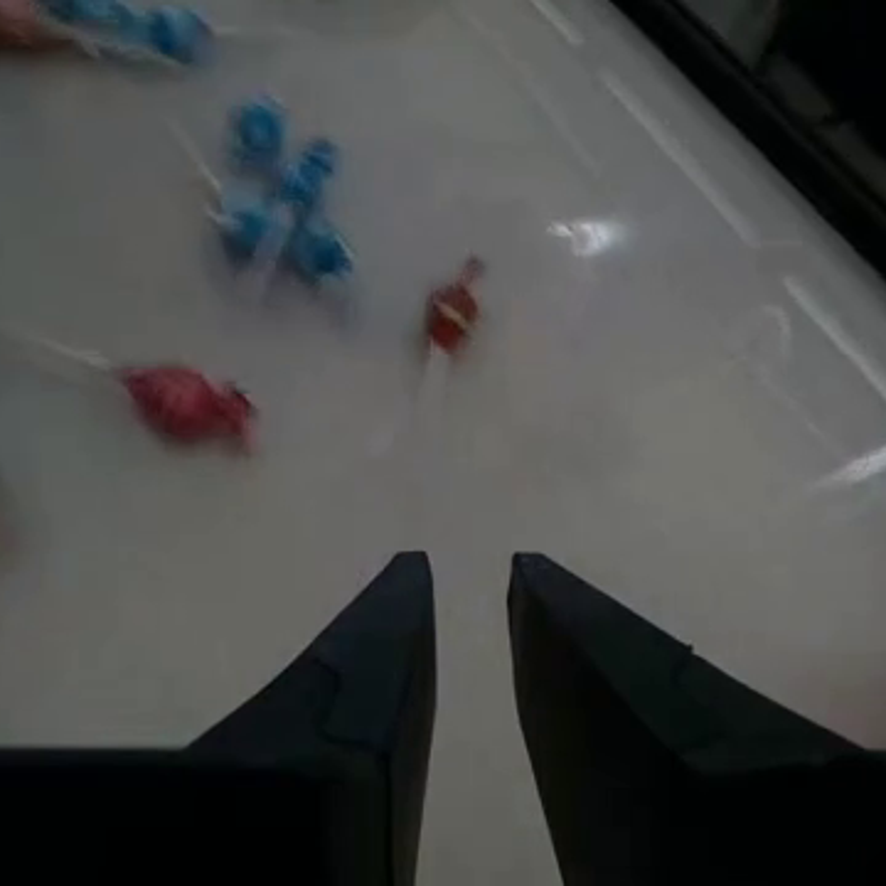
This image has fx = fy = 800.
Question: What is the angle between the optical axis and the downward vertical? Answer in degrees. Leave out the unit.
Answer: 36

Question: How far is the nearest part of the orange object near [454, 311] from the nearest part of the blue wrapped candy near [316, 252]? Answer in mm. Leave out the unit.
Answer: 29

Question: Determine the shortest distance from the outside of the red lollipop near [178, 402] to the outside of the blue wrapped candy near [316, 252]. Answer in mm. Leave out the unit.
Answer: 58

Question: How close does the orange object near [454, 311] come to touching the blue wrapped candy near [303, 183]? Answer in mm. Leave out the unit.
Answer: 59

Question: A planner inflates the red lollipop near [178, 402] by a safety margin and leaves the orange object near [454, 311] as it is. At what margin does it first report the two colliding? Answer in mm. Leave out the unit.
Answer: 71

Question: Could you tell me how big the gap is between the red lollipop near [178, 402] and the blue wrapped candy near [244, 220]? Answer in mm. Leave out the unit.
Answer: 62

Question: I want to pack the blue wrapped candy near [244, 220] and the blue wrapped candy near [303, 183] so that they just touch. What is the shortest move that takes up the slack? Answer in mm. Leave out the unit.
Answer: 10

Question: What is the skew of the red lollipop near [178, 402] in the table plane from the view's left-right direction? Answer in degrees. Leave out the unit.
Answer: 1

